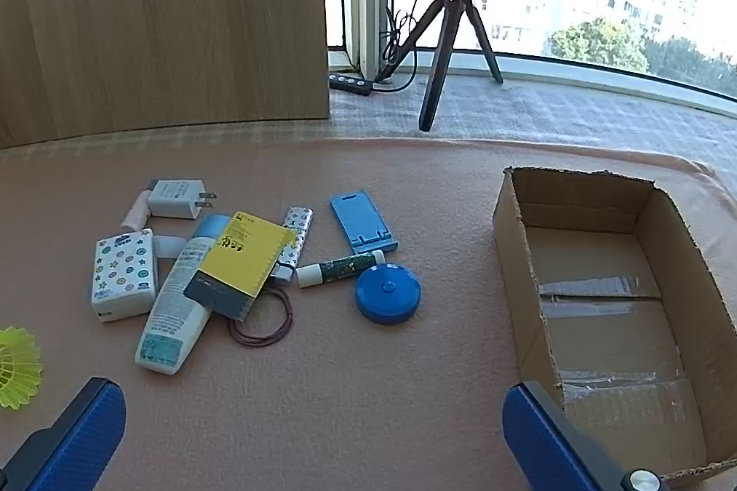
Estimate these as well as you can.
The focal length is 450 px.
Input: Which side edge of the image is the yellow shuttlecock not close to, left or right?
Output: right
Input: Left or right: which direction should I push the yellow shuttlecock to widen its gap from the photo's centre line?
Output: left
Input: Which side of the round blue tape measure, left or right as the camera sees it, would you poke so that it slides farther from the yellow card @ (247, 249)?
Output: left
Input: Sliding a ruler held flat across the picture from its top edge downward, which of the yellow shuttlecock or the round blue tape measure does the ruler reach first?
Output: the round blue tape measure
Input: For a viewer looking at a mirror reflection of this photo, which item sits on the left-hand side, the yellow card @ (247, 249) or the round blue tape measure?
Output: the round blue tape measure
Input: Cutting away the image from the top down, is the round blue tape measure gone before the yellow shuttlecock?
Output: yes
